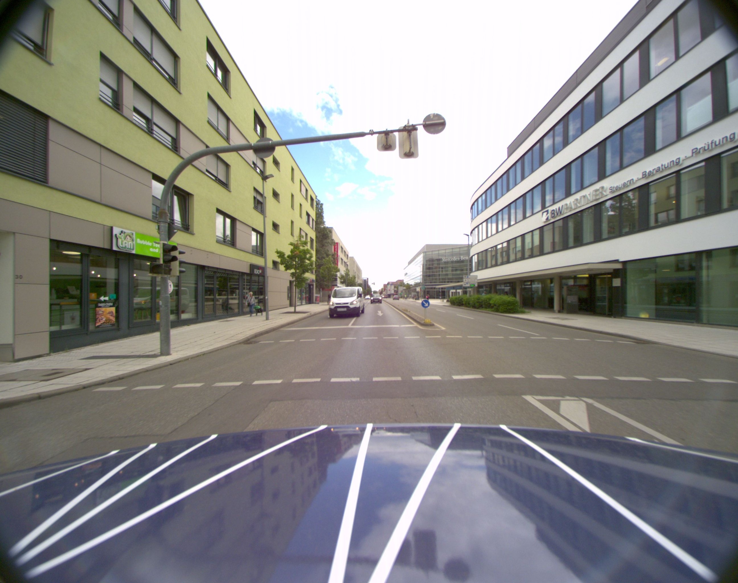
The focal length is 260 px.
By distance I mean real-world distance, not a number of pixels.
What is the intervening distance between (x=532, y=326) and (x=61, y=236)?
1756cm

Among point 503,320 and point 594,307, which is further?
point 594,307

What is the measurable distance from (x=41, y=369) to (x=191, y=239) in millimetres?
7505

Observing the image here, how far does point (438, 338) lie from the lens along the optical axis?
8.71 meters

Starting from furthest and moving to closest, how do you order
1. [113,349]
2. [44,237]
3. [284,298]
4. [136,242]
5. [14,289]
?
1. [284,298]
2. [136,242]
3. [113,349]
4. [44,237]
5. [14,289]

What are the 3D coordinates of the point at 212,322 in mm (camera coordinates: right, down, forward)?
(-8627, 1521, 14135)

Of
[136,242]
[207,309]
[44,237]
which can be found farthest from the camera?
[207,309]

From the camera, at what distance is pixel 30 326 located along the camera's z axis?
6614 mm

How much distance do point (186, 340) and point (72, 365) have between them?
2.94m

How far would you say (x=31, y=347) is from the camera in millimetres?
6623

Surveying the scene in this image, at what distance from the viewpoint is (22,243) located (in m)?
6.44

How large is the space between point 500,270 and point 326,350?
26203 millimetres

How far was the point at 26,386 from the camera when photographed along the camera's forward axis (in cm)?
510

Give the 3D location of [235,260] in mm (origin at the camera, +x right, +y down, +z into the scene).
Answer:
(-8363, -2102, 16032)

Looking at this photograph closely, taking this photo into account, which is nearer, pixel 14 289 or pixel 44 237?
pixel 14 289

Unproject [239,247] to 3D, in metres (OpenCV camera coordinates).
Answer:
(-8.47, -3.03, 16.76)

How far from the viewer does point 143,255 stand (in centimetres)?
970

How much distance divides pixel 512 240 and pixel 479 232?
27.7 ft

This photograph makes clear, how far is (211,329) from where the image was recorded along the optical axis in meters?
12.0

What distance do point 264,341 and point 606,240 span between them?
19.1 meters

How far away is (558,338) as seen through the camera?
29.7ft

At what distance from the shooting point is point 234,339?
30.7 feet
